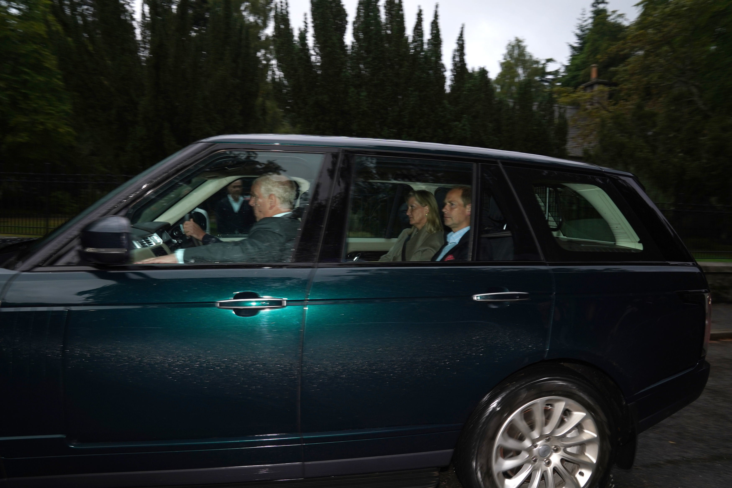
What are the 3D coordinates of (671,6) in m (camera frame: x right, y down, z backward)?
(10.93, -8.49, -20.86)

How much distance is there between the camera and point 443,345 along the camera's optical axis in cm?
257

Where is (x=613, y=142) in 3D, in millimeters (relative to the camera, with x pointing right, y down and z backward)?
(8278, -3379, -19453)

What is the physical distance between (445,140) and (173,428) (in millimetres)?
17621

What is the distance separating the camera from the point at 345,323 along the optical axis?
2.46 m

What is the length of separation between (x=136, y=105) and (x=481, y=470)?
18.2m

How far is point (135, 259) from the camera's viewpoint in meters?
2.49

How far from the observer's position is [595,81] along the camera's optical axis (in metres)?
42.0

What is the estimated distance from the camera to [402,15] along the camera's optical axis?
19.6 meters

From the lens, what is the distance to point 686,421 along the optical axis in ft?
14.6

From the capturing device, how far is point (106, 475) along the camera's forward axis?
7.72 ft

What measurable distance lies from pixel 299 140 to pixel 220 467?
146 centimetres

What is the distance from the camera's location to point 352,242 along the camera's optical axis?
2660 mm

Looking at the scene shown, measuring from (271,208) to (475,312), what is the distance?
105cm

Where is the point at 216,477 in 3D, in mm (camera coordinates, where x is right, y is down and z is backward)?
(-625, 975, -2439)

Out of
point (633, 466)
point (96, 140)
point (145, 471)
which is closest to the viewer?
point (145, 471)

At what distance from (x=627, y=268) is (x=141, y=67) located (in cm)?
1848

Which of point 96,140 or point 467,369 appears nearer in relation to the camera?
point 467,369

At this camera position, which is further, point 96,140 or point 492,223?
point 96,140

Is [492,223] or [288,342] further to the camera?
[492,223]

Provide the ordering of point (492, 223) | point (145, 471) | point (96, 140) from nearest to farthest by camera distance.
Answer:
point (145, 471) < point (492, 223) < point (96, 140)

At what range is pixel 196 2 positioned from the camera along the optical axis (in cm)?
3934

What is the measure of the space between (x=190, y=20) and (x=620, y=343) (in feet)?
63.9
